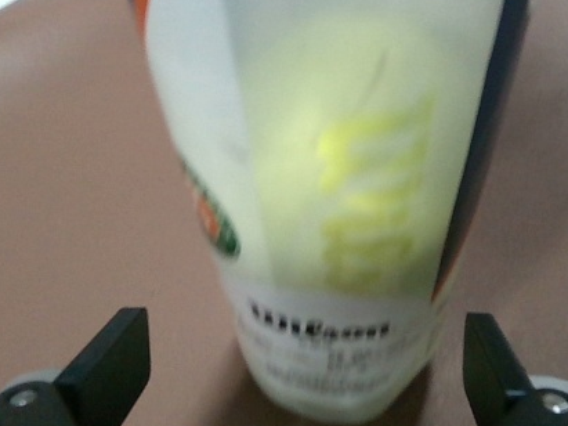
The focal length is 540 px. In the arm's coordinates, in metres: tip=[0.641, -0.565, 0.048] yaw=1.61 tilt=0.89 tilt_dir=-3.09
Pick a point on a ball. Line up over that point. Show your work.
Ball: at (360, 159)
Going straight down, the gripper lands at: (307, 345)
Offset right in the image ≈ 0.018 m
Offset up in the image ≈ -0.009 m (measured parallel to the ground, though from here the point appears above the landing spot)
Image right, in the arm's axes = (cos(yaw), sin(yaw)) = (cos(1.61), sin(1.61)) = (-0.039, 0.999)
Image up, in the arm's axes = (-sin(yaw), cos(yaw)) = (-0.999, -0.039)
Move = offset right * image right + offset up * image up = 0.018 * (-0.039, 0.999) + (-0.009) * (-0.999, -0.039) = (0.008, 0.018) m
New position = tip + move = (0.641, -0.565) + (0.008, 0.018) = (0.649, -0.547) m
Length of the move = sqrt(0.008^2 + 0.018^2) = 0.01970 m
Lined up before the move (within 0.02 m)? 0.01970 < 0.02, so yes
